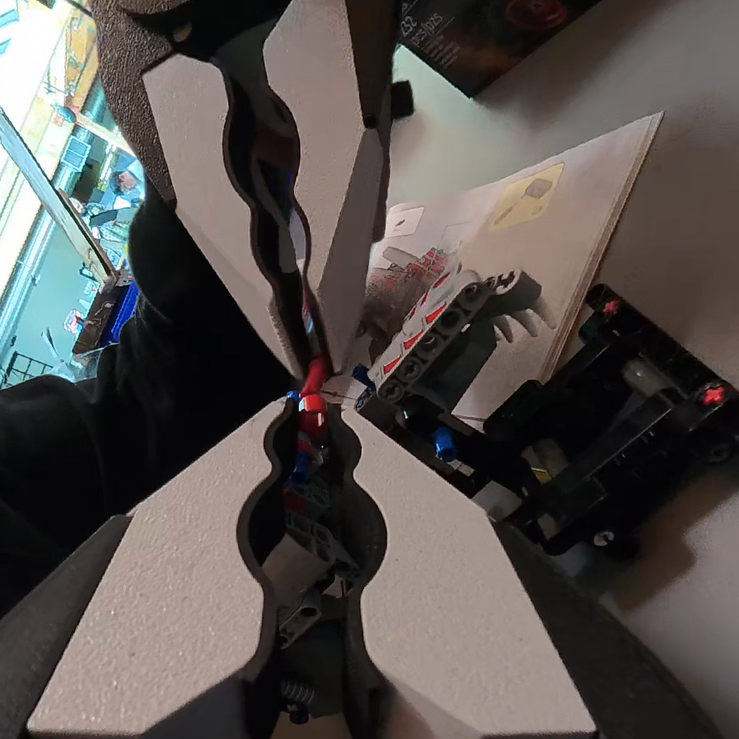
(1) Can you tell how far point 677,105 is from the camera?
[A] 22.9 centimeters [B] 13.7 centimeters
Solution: [A] 22.9 centimeters
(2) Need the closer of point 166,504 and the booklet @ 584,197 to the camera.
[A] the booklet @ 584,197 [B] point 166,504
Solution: [B] point 166,504
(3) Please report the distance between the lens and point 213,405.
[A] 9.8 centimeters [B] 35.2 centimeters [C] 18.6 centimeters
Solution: [B] 35.2 centimeters
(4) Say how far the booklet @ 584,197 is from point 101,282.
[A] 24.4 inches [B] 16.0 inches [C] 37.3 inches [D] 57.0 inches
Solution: [D] 57.0 inches
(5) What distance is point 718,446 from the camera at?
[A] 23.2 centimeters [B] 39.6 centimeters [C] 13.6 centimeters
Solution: [C] 13.6 centimeters
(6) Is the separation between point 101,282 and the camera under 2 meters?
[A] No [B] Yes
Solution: [B] Yes
